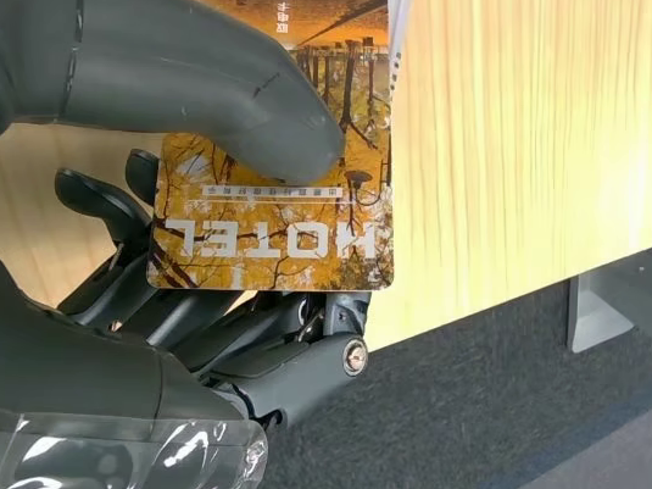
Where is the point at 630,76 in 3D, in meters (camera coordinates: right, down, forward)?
(0.161, -0.089, 0.273)

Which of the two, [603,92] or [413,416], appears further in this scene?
[413,416]

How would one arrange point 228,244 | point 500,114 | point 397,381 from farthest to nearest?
1. point 397,381
2. point 500,114
3. point 228,244

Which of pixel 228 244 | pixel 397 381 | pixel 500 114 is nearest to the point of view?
pixel 228 244

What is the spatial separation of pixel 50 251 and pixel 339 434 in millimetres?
1158

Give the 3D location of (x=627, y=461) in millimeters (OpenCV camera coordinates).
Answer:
(1069, 771, 1862)

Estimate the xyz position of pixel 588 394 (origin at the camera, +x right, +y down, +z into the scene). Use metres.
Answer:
(0.829, 0.475, 1.660)

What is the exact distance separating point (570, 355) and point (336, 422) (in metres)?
0.794

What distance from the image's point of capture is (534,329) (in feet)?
4.819

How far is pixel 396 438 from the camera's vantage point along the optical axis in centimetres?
132.6

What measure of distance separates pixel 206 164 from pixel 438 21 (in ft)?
0.448

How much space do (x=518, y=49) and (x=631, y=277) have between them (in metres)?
1.382

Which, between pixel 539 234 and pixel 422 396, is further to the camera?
pixel 422 396

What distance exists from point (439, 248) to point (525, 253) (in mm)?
57

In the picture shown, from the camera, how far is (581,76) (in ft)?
0.846

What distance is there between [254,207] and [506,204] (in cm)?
16.8

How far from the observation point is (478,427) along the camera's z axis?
1.458 metres

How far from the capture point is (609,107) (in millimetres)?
272

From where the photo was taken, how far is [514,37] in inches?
9.21

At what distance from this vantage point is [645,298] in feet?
4.341

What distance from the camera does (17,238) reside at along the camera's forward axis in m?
0.169

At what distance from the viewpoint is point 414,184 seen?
0.228 meters

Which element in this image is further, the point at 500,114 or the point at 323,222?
the point at 500,114
